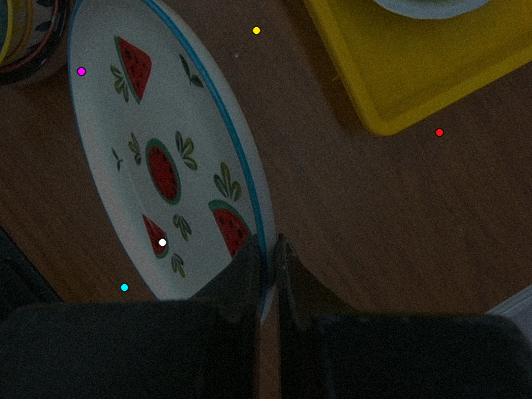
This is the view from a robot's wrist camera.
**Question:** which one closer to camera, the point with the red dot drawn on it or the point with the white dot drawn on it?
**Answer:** the point with the white dot drawn on it

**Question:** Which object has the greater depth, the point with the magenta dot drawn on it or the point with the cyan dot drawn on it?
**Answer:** the point with the cyan dot drawn on it

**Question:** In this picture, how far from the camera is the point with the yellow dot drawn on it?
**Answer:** 319 millimeters

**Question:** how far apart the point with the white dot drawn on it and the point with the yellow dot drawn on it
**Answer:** 211 millimeters

